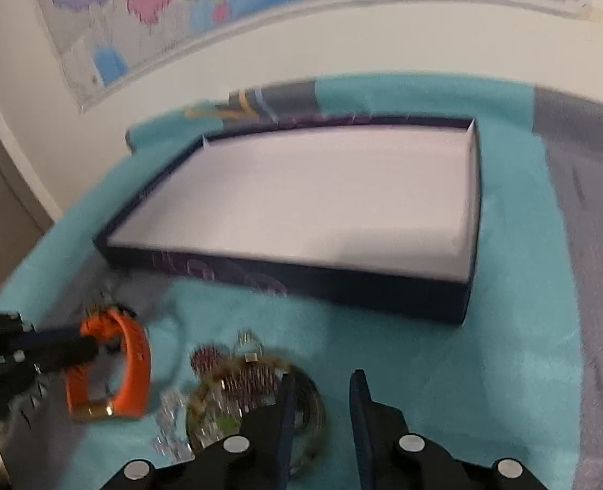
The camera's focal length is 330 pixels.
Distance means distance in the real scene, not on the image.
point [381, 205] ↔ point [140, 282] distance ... 19.4 centimetres
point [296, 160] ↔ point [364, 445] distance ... 26.6 centimetres
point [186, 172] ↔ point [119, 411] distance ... 27.5 centimetres
